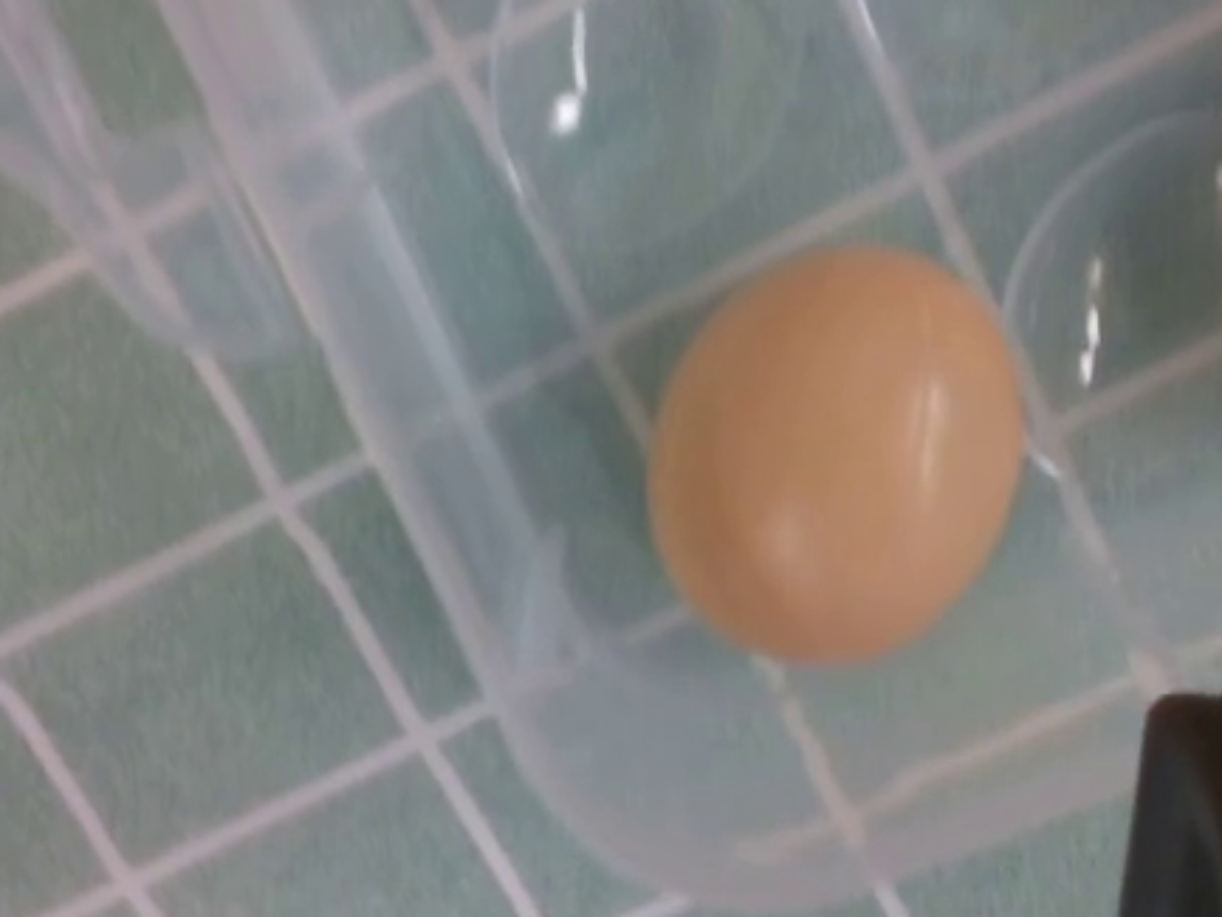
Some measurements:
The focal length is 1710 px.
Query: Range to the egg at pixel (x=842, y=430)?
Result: I'd say 19.1 cm.
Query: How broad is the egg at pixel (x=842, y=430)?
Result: Just about 4.8 cm.
